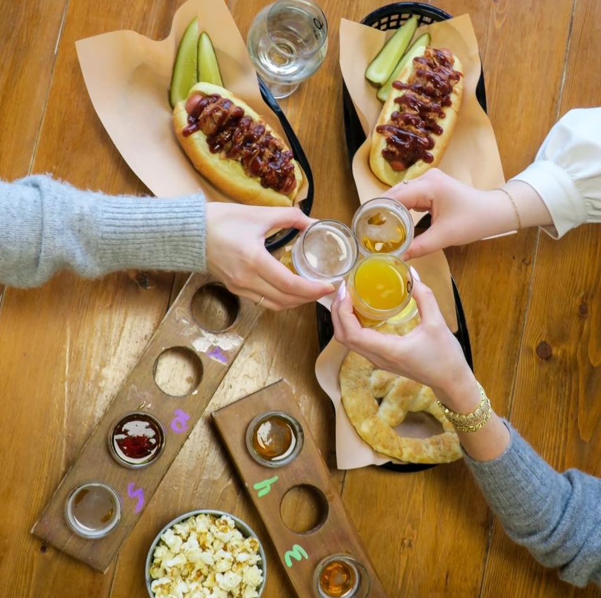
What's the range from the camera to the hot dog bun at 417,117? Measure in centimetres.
Roughly 120.6 centimetres.

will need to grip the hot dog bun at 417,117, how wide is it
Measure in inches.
3.4 inches

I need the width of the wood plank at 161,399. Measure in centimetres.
Just about 9.1 centimetres.

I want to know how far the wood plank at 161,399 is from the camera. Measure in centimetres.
I'd say 113.6 centimetres.

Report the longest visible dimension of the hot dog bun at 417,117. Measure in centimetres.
17.5 centimetres end to end.

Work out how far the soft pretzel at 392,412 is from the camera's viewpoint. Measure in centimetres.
About 118.5 centimetres.

